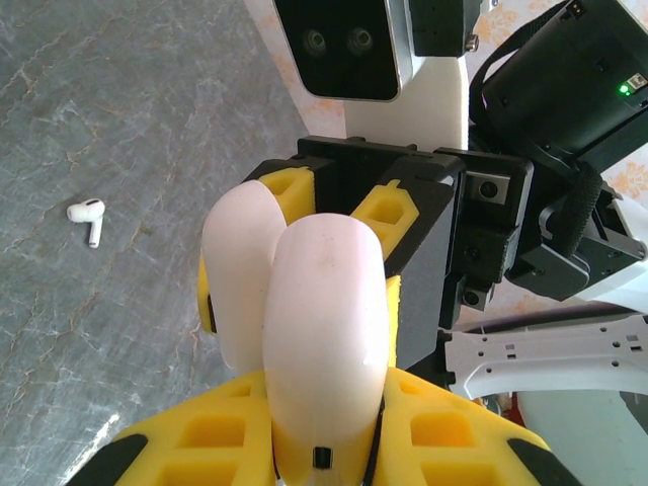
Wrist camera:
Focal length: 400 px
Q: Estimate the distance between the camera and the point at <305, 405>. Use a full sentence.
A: The distance from the camera to the point at <305, 405> is 60 mm.
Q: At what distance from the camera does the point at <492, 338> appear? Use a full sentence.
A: The distance from the camera to the point at <492, 338> is 422 mm.
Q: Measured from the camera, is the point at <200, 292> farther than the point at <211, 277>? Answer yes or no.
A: Yes
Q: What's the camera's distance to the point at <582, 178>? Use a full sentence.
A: Looking through the camera, the point at <582, 178> is about 185 mm away.
